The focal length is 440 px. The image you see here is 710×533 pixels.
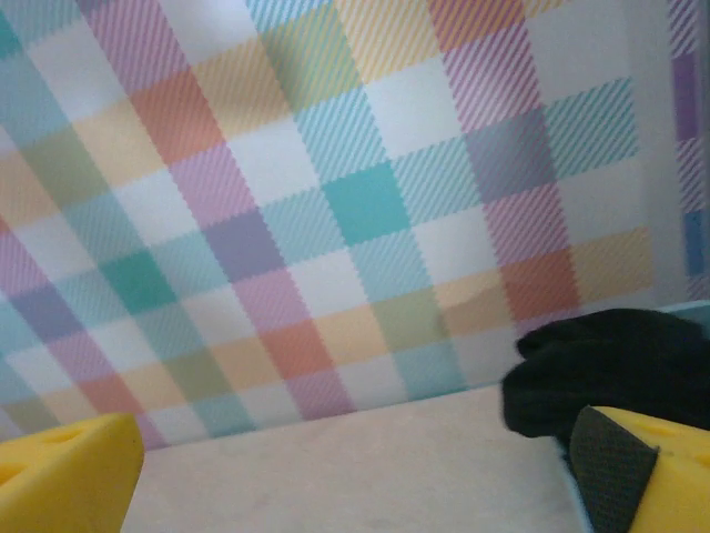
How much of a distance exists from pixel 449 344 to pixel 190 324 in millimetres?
380

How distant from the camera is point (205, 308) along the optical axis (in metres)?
0.629

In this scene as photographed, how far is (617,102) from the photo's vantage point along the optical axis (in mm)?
462

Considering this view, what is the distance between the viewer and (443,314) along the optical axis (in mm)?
594

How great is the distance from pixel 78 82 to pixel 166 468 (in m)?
0.582

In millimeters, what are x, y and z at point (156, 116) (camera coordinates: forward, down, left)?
(513, -180, 229)

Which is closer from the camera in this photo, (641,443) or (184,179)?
(641,443)

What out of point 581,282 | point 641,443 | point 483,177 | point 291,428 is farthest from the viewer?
point 291,428

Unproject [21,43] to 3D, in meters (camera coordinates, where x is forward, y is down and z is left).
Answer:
(0.490, -0.254, 0.372)

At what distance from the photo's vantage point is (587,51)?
0.443 m

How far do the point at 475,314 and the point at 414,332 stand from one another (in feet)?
0.285

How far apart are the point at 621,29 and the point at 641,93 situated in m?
0.070

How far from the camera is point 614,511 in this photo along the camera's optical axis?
8.0 cm

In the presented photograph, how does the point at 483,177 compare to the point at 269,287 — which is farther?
the point at 269,287

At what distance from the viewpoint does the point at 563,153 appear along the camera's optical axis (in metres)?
0.490

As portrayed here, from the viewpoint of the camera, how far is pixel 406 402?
66.6cm

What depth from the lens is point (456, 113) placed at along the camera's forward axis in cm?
48.1

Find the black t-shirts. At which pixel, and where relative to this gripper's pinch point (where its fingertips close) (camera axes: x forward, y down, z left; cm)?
[610,365], offset (35.3, 6.6, -26.8)
